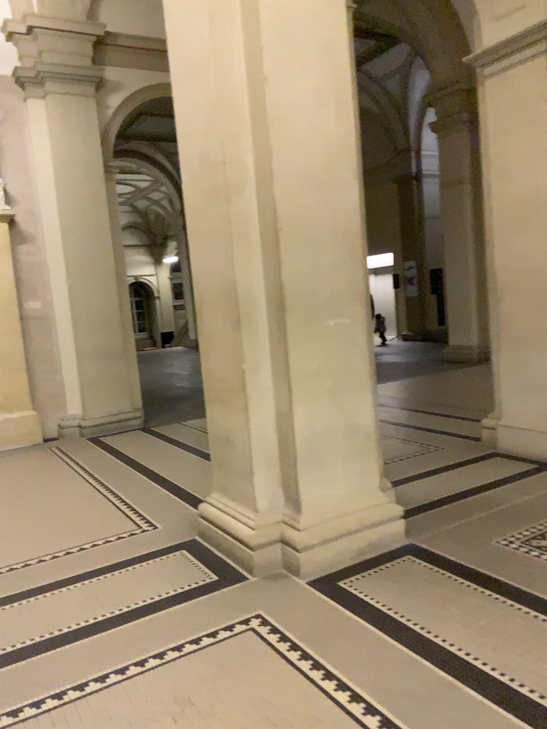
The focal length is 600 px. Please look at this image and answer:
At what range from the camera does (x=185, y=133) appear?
3.26 m

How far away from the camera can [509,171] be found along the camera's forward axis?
4602 mm

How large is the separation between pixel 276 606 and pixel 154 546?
107 cm

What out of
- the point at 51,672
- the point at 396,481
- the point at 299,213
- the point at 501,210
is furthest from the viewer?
the point at 501,210

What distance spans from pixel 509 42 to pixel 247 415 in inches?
136

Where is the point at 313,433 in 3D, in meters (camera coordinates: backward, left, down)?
(-3.16, -0.22, 0.40)

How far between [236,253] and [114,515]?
2.14m

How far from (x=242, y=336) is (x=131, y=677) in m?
1.63

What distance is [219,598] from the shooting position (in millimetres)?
2900

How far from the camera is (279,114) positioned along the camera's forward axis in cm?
299

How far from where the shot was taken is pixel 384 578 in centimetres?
295

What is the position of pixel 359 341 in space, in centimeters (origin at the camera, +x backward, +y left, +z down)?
(-329, -47, -8)

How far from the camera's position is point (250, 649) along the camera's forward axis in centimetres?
246

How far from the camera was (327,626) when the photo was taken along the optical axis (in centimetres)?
257

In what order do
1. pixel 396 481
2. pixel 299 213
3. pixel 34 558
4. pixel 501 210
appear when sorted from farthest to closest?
pixel 501 210, pixel 396 481, pixel 34 558, pixel 299 213

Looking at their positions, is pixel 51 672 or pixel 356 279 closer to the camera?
pixel 51 672

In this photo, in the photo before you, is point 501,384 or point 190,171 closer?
point 190,171

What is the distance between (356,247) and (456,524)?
5.56 feet

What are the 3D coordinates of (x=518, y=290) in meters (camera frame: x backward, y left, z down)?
(-4.70, -1.92, -0.51)

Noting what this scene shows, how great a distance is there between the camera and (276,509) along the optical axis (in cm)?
325

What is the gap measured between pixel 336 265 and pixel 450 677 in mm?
1960

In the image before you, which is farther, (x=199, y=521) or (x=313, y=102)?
(x=199, y=521)

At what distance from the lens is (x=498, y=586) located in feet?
9.09
